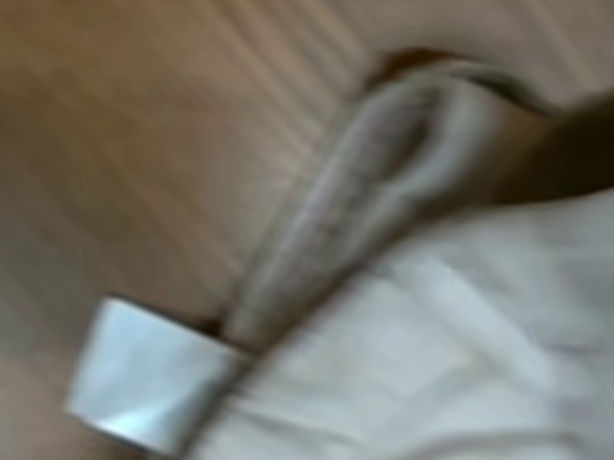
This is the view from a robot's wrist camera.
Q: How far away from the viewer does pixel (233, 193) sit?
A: About 21.1 cm.
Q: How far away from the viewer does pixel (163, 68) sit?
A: About 20.1 cm.
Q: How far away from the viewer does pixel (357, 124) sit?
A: About 21.4 cm.
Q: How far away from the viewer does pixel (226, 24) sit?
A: About 20.2 cm.
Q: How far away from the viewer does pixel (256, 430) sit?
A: About 22.6 cm.
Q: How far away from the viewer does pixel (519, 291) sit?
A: About 23.3 cm.
